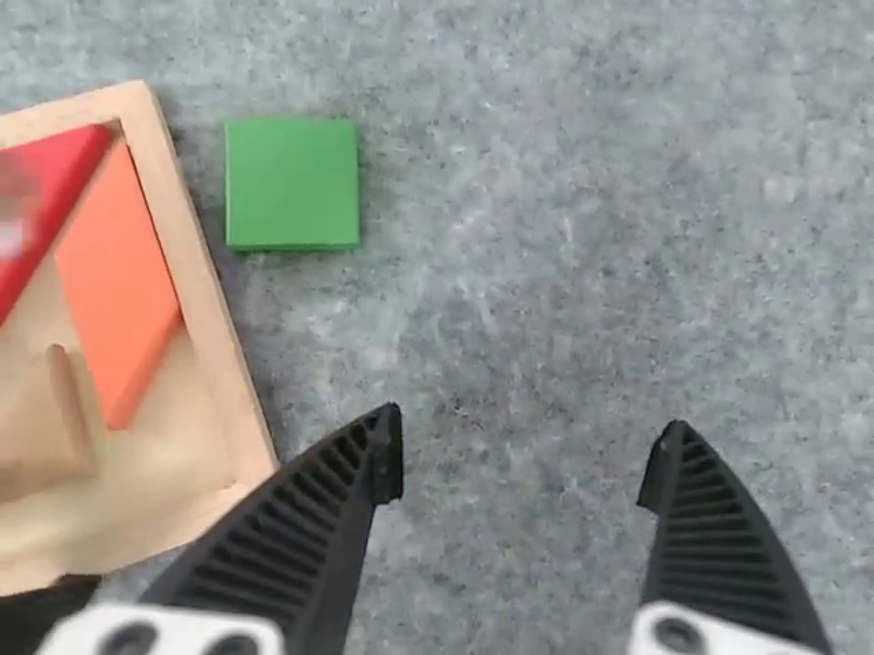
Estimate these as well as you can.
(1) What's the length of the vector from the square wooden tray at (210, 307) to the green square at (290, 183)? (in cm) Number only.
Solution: 4
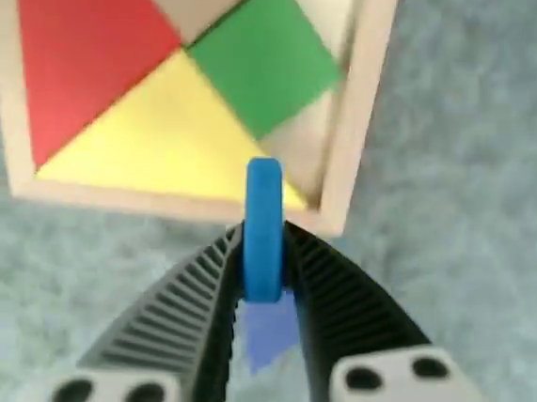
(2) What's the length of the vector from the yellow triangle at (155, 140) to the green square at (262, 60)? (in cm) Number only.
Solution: 5
